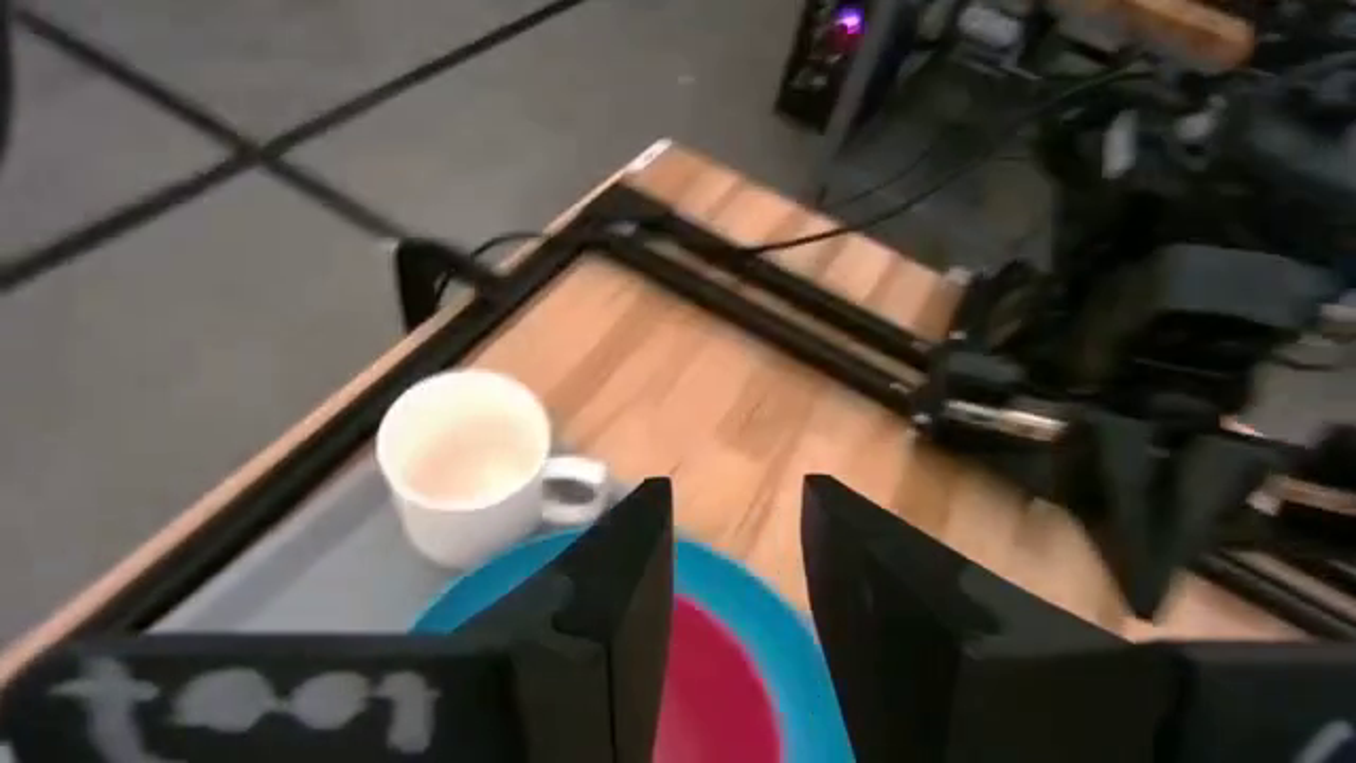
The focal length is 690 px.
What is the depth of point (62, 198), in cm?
168.7
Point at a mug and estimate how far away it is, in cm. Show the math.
Location: (471, 465)
Edge pixels: (437, 373), (504, 548)
Span in the image = sqrt((504 - 437)^2 + (548 - 373)^2) = 187 px
Real span ≈ 10.1 cm
Depth = focal length * real span / span in the image = 690 * 10.1 / 187 = 37.3 cm
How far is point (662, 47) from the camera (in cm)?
262.4
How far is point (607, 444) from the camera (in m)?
0.475
